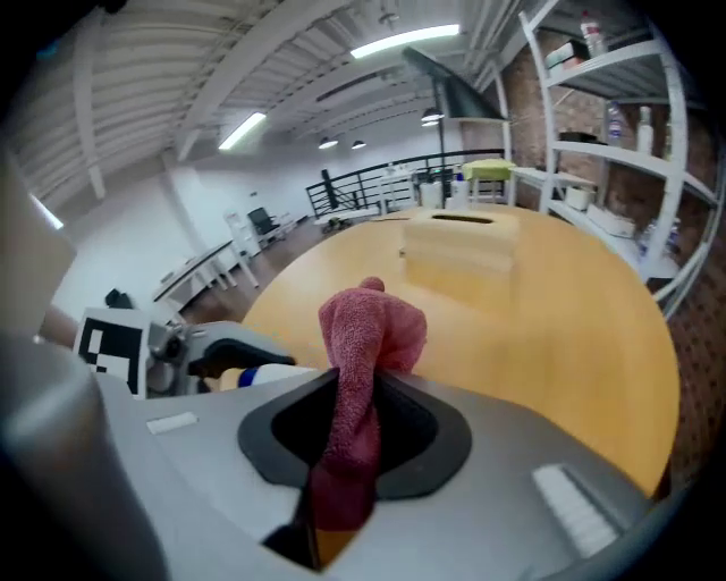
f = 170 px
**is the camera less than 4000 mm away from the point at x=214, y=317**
yes

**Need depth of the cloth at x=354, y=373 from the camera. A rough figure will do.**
approx. 92 mm

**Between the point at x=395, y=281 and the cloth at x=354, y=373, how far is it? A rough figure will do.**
approx. 268 mm

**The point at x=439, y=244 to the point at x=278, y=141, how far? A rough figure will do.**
approx. 5833 mm

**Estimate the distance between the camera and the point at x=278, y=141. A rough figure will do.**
approx. 3739 mm

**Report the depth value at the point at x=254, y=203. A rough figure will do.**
approx. 3586 mm

